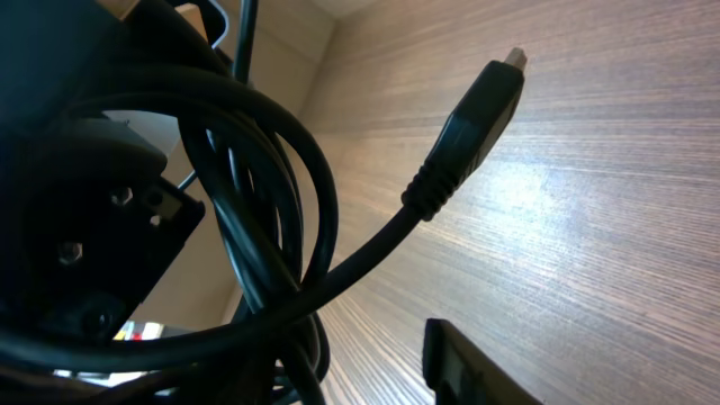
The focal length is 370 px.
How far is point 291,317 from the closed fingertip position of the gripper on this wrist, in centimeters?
1.9

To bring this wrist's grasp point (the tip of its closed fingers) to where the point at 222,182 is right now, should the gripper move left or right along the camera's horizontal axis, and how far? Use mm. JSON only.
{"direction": "left", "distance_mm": 34}

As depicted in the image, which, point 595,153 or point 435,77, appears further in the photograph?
point 435,77

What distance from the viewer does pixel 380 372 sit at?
1.362 feet

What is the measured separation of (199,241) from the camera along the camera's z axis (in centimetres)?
79.4

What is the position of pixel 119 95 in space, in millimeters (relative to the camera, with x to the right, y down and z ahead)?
(-48, -22, 74)

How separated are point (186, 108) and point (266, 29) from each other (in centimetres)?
78.7

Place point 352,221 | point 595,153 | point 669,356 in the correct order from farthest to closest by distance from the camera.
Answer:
point 352,221, point 595,153, point 669,356

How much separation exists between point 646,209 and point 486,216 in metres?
0.132

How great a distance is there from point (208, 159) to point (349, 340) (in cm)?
42.8

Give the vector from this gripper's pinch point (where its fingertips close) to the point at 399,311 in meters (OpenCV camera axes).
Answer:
(0.050, 0.091, 0.325)

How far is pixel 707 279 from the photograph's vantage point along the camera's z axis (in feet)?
0.739

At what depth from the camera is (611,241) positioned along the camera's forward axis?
0.272m

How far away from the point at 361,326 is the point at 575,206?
284 mm

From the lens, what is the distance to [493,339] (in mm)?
322

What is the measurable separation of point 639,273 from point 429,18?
453mm

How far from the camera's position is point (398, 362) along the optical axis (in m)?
0.399

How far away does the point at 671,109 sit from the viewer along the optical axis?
0.268m

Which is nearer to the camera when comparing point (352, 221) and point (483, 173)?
point (483, 173)

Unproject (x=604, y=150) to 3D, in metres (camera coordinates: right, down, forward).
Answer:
(0.203, -0.042, 0.296)

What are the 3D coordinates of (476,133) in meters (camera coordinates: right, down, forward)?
(0.030, -0.017, 0.091)

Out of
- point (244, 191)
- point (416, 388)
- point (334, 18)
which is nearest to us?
point (244, 191)

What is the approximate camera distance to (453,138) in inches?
3.64

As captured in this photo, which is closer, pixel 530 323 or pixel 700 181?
pixel 700 181

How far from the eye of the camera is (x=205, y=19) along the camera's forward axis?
0.469ft

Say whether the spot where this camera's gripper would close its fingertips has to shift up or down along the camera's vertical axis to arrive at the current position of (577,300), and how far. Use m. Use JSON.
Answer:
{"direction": "down", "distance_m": 0.042}

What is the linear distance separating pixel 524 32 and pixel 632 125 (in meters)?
0.173
